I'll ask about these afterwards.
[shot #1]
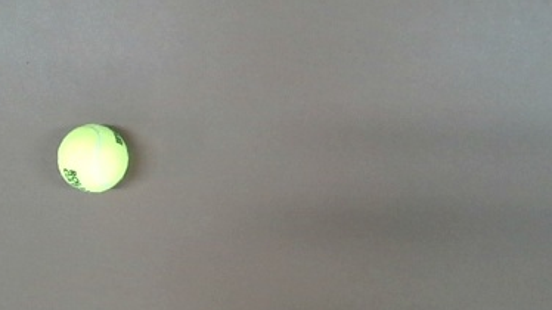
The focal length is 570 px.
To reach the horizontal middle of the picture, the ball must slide right.
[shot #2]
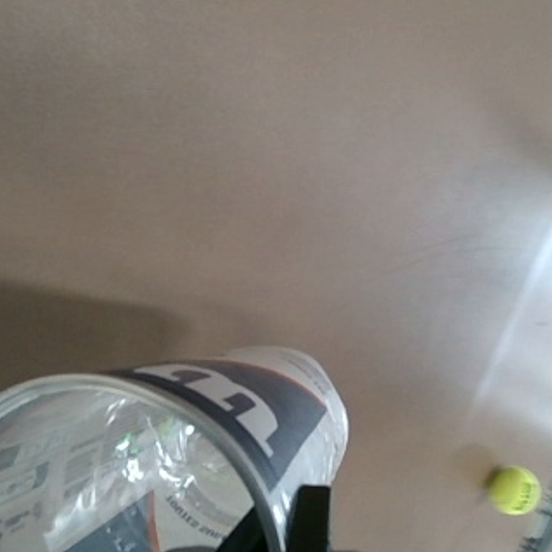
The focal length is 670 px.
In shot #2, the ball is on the right.
